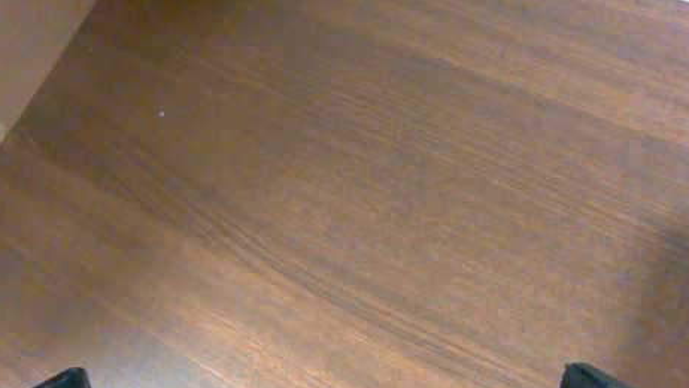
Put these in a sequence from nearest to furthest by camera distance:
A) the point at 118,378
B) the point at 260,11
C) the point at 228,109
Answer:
the point at 118,378 → the point at 228,109 → the point at 260,11

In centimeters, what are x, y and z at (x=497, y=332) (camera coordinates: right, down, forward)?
(13.2, 12.0, 41.6)

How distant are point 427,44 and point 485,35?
6.0cm

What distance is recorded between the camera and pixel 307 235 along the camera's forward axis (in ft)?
1.54

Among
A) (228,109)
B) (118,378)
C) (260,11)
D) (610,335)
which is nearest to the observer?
(610,335)

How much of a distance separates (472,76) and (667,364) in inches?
12.24

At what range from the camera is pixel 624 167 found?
448 millimetres

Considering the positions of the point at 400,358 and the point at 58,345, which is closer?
the point at 400,358

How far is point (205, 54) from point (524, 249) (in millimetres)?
405

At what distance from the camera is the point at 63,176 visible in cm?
53.7

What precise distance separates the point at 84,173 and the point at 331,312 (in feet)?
1.06

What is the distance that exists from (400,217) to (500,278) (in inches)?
4.17

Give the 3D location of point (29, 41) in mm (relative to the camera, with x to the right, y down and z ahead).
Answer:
(-364, -176, 555)

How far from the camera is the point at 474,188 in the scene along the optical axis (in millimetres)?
462

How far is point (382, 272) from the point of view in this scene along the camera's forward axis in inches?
17.65

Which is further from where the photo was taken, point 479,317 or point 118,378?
point 118,378

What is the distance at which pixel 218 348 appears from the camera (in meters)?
0.45

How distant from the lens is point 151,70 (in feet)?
1.86

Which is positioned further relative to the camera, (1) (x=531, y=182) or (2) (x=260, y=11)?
(2) (x=260, y=11)

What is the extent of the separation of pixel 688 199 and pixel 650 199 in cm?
3.0

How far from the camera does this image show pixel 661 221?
0.43m

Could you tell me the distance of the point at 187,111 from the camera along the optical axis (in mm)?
540

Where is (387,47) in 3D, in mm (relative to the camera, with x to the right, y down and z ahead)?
(45, -156, 528)
